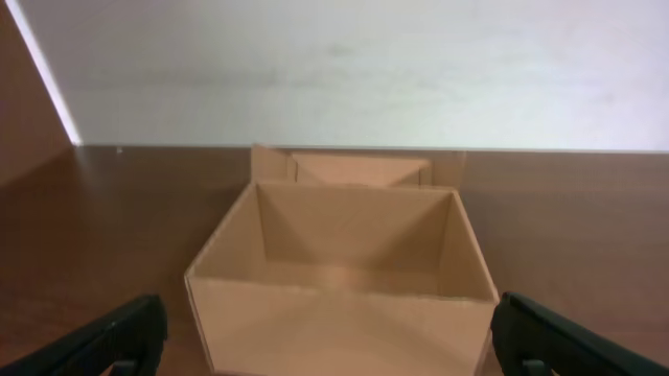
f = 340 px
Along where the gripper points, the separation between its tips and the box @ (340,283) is 20.0 centimetres.
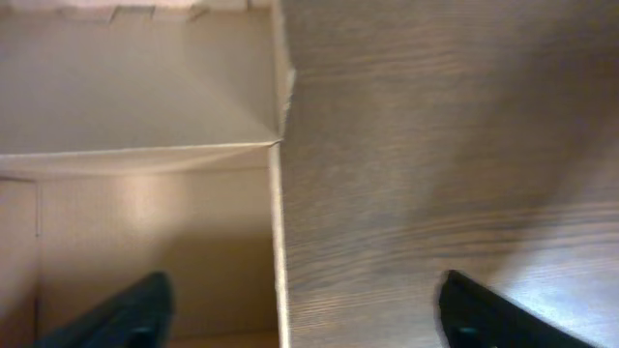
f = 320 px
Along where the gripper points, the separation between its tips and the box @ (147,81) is 11.4 centimetres.
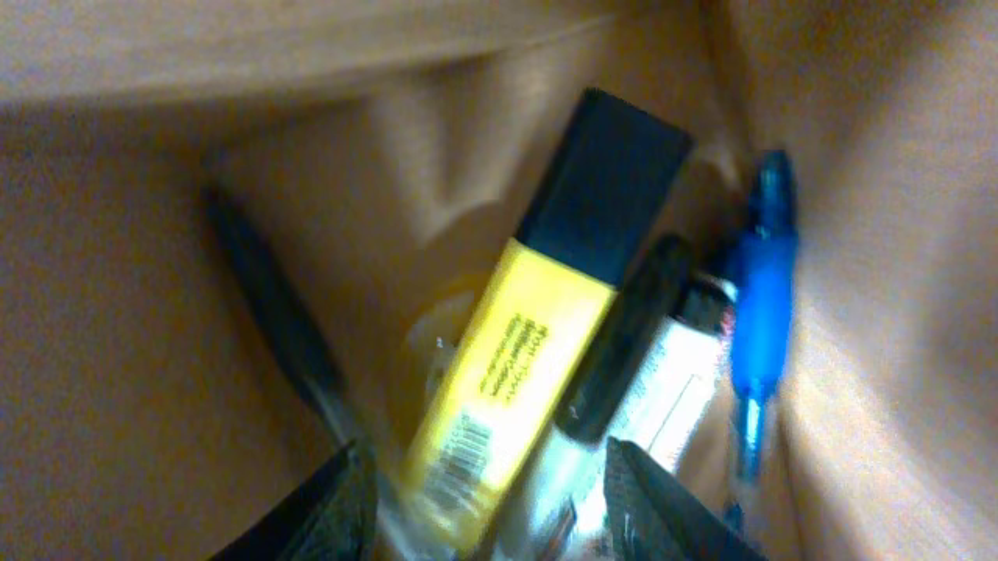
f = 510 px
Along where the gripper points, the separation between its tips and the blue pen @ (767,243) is 3.2 centimetres.
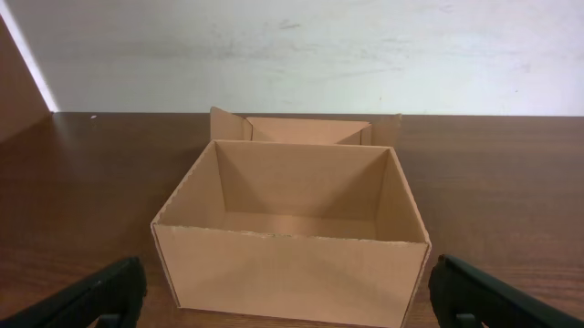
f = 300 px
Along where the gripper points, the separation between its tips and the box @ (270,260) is 9.3 centimetres.
